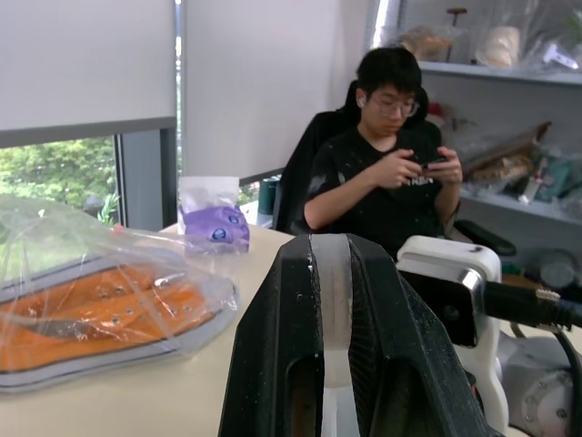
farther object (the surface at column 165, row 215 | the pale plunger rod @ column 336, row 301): the surface at column 165, row 215
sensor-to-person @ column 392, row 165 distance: 93 cm
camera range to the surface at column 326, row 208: 102 cm
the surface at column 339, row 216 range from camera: 104 cm
